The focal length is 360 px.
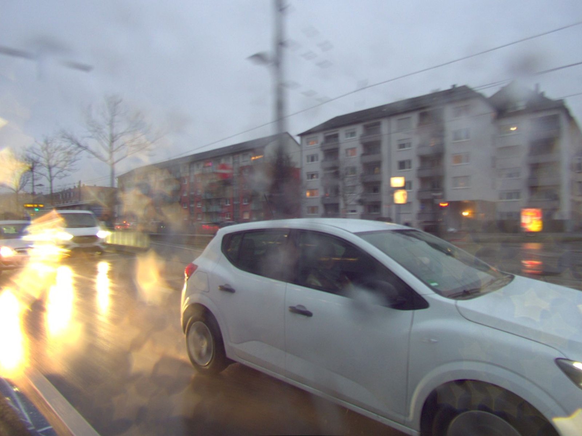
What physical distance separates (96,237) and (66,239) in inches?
42.3

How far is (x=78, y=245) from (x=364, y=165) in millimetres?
40762

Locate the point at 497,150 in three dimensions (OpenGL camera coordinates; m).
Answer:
(25.78, 8.25, -44.45)

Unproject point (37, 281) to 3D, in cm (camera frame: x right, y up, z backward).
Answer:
(-815, -198, -1199)

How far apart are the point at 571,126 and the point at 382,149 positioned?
24978 millimetres

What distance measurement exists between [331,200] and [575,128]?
35.0 metres

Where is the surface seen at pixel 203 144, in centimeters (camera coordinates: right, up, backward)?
(-301, 251, -1273)

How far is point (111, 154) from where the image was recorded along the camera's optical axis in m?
21.3

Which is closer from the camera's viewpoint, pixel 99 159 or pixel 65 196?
pixel 99 159

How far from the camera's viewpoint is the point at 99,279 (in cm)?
1614

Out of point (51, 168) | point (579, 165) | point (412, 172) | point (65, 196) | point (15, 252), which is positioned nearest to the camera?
point (15, 252)

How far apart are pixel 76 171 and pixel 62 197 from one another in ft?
131

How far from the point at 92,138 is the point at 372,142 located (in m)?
36.8

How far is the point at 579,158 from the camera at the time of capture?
49.7 m

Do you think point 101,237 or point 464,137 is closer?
point 101,237

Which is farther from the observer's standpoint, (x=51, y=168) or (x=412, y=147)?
(x=412, y=147)

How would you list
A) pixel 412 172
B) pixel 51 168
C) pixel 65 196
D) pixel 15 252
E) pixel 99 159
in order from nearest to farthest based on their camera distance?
pixel 15 252 < pixel 99 159 < pixel 51 168 < pixel 412 172 < pixel 65 196

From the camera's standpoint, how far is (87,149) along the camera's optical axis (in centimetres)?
2022

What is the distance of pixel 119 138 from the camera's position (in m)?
21.4

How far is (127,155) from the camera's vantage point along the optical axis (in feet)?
70.8

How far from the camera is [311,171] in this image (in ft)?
185

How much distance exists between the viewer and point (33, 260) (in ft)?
39.5

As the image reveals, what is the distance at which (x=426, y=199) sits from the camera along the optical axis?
4318 centimetres
